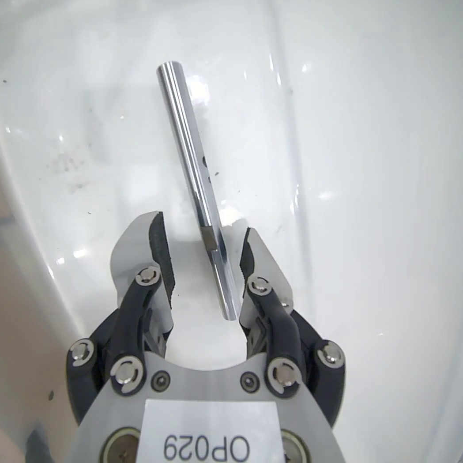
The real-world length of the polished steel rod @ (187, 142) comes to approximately 0.148 meters.
